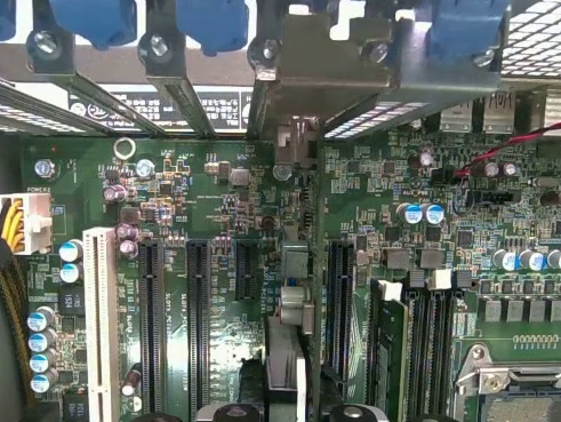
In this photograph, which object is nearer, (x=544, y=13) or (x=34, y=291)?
(x=544, y=13)

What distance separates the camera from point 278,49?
8.6 centimetres

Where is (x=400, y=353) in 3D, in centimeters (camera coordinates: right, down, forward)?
(4.6, 5.5, 17.2)

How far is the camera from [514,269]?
0.679 ft

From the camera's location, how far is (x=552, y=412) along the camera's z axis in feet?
0.692

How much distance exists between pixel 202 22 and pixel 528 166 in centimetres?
18.0

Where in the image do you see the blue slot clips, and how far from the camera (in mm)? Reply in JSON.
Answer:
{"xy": [209, 2], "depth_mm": 73}

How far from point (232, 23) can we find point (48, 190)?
0.144 metres

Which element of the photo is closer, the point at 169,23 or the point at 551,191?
the point at 169,23

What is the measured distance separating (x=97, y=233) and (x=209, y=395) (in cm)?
8.7

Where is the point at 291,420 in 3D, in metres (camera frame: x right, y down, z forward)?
(0.003, 0.059, 0.125)

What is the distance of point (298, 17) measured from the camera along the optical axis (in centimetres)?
8.4

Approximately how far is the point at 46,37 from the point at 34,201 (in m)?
0.110

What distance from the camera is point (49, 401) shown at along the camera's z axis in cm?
18.9

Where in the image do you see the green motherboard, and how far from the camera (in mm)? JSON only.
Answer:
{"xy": [243, 243], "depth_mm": 192}

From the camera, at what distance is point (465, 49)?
8.1 centimetres

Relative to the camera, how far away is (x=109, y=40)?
0.078 m

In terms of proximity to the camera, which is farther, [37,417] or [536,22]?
[37,417]

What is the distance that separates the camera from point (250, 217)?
19.6 cm
